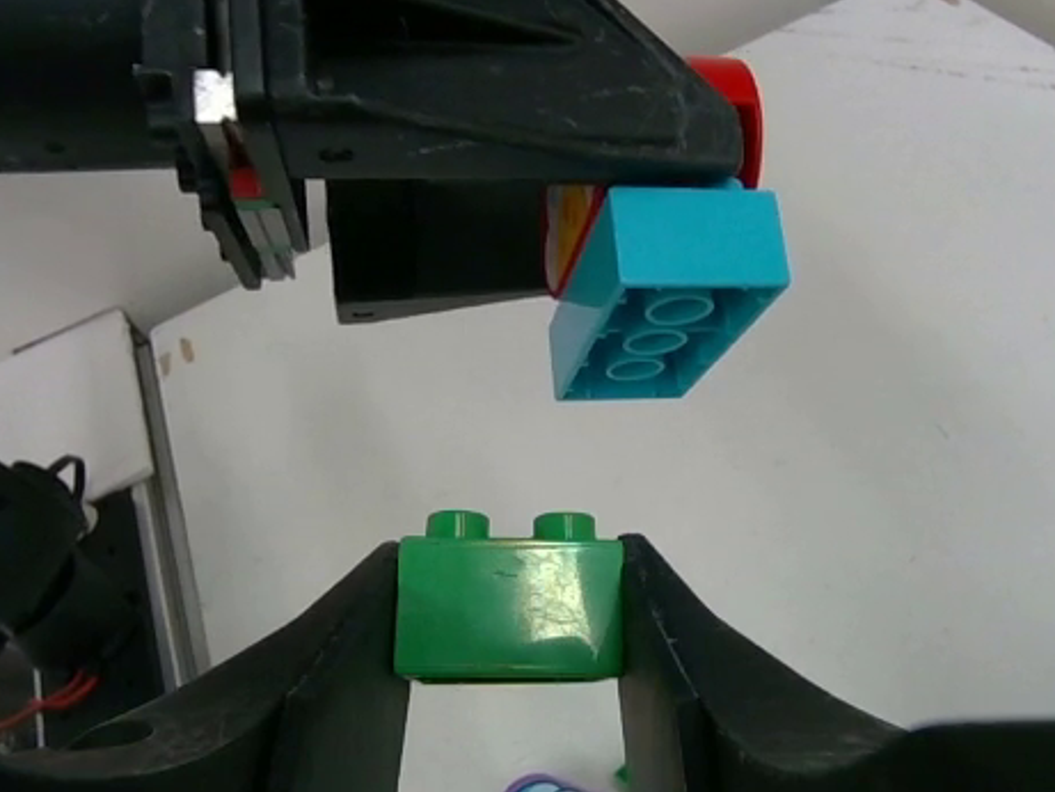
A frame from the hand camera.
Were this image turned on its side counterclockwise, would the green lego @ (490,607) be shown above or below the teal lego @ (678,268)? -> below
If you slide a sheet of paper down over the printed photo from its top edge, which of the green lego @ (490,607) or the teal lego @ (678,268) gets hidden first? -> the teal lego
